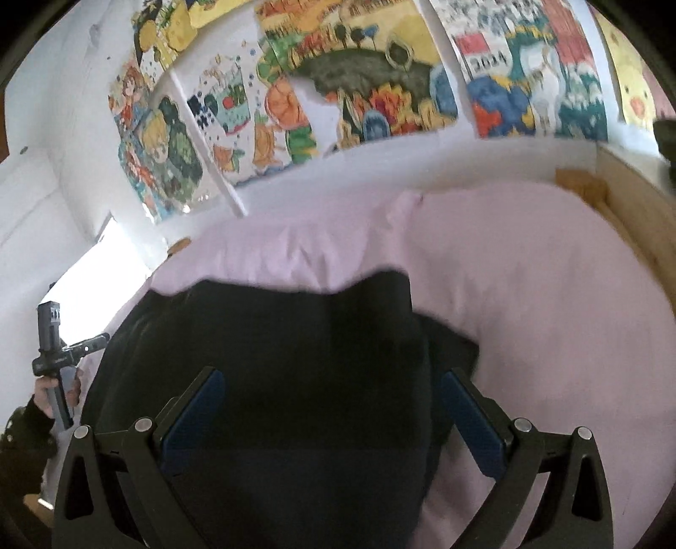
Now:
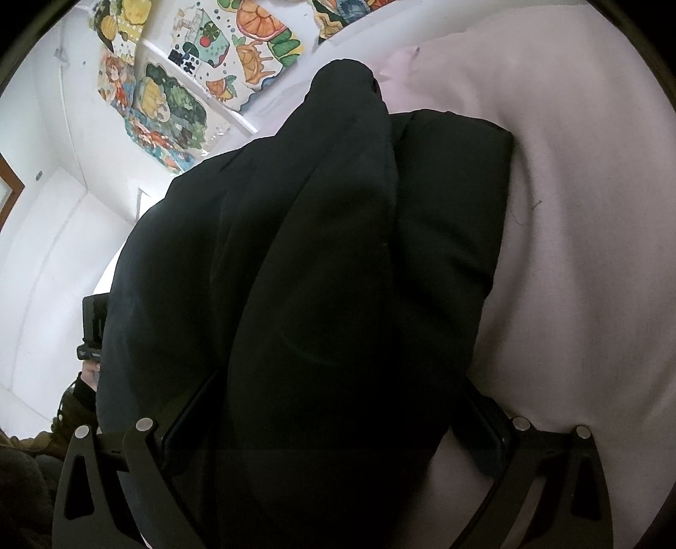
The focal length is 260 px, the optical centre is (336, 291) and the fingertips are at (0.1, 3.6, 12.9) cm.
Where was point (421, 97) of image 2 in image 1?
[420, 260]
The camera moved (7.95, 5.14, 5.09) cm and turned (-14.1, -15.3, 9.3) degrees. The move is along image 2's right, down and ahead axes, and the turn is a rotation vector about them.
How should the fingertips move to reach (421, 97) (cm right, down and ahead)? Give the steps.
Match in image 1: (420, 260)
Lens distortion: too large to triangulate
Depth ≈ 16.4 cm
Right of the camera ≈ 7.2 cm
Down from the camera ≈ -16.4 cm
From the fingertips = (right, down, depth) − fingertips = (7.2, -16.4, 16.4) − (0.1, 3.6, 12.9) = (7.1, -20.0, 3.5) cm
Between the fingers? no
